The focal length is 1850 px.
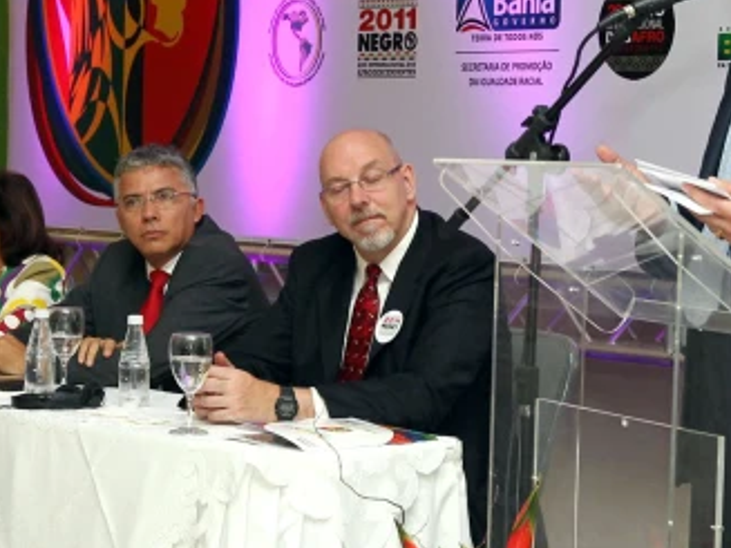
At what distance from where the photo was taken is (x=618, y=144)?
491 centimetres

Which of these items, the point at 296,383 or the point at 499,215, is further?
the point at 296,383

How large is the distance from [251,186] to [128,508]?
9.96ft

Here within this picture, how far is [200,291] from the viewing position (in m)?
3.99

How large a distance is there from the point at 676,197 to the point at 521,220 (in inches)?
7.8

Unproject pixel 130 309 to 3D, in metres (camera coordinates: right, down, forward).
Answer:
(-0.53, 0.08, 4.15)

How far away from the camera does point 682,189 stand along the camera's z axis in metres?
2.42

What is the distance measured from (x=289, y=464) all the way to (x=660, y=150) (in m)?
2.25

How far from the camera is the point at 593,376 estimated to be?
4.54 m

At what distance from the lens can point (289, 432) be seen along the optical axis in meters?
3.03

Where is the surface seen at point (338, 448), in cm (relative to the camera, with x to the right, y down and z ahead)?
(-4, 28, 292)

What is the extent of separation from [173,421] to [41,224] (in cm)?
152

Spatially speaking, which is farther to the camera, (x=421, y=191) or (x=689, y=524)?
(x=421, y=191)

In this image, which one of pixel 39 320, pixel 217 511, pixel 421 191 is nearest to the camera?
pixel 217 511

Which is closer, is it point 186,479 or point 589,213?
point 589,213

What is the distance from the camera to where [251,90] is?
19.7 ft

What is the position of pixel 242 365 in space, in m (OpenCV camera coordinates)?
(-0.26, 0.19, 3.83)

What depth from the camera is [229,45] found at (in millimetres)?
6088

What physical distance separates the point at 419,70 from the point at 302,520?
2786mm

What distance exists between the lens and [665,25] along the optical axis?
4.81 meters

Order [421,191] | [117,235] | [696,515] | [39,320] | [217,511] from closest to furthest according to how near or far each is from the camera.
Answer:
1. [696,515]
2. [217,511]
3. [39,320]
4. [421,191]
5. [117,235]

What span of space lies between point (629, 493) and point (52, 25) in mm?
4976

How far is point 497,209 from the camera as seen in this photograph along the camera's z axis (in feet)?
7.73
